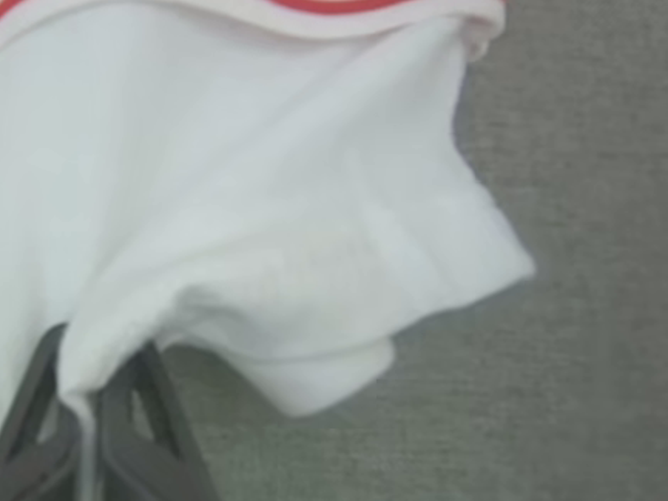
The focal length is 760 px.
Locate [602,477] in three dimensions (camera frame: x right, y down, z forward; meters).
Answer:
(0.045, 0.040, 0.145)

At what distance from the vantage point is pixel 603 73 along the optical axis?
0.17m

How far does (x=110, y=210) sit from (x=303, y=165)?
3.4 centimetres

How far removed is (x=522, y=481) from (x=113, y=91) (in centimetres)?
9.6

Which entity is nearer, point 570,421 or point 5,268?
point 5,268

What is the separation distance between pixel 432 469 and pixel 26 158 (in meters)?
0.09

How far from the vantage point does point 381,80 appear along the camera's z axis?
0.476 feet

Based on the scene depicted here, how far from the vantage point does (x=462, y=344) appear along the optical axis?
0.470 feet

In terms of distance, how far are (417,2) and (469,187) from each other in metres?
0.04

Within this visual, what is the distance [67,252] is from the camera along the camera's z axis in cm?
11.4

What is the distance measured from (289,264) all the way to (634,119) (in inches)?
3.16

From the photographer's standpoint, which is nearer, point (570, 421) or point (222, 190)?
point (222, 190)

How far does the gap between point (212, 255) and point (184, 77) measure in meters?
0.04

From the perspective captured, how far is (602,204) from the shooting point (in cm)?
16.0

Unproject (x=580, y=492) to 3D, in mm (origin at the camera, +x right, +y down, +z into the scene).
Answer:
(41, 42, 143)

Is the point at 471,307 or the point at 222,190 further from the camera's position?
the point at 471,307

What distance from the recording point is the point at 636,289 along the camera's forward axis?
6.21 inches

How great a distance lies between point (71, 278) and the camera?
0.366 feet

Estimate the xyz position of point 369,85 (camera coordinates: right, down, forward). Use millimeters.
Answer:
(5, -29, 144)

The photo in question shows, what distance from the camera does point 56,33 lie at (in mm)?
127

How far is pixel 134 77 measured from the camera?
0.13 m
